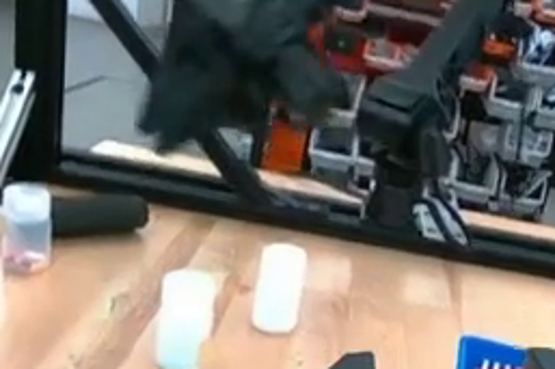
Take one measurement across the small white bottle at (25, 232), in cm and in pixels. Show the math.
Actual span ~ 6.8 cm
Opposite edges: (25, 184), (25, 272)
Span in the image = 272 - 184 = 88 px
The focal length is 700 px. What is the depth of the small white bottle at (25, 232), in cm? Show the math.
Depth = focal length * actual span / span in the image = 700 * 6.8 / 88 = 54.1 cm
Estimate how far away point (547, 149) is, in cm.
232.6
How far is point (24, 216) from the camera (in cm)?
52.0
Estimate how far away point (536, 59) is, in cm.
220.8
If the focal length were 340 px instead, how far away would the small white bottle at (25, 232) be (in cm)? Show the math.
Depth = focal length * actual span / span in the image = 340 * 6.8 / 88 = 26.3 cm
